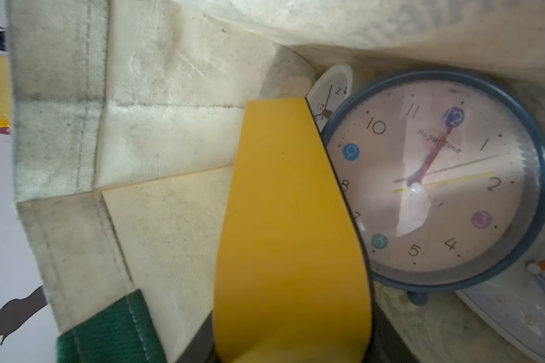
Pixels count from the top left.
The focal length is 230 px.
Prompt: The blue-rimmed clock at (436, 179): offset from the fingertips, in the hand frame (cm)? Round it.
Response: 8 cm right, then 2 cm up, then 5 cm forward

